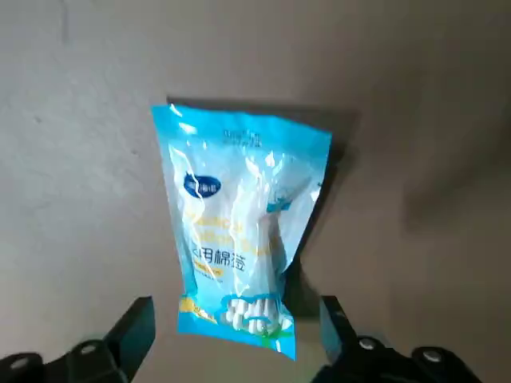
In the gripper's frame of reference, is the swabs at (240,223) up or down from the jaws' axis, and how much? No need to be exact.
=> Up 3 centimetres.
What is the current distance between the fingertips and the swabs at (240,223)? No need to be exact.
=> Approximately 4 centimetres.
